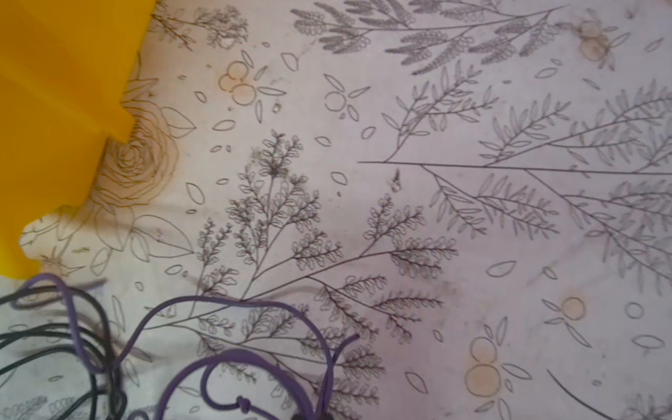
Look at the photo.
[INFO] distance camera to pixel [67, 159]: 113 mm
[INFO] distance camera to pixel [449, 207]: 141 mm
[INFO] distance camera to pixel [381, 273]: 135 mm
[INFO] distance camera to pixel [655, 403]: 132 mm
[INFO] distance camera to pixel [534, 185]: 144 mm
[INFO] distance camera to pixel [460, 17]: 155 mm
